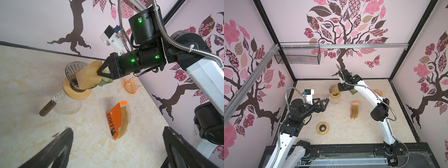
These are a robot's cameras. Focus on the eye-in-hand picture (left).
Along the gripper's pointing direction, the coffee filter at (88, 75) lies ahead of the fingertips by 223 mm.
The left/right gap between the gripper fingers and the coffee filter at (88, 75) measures 95 mm to the left.
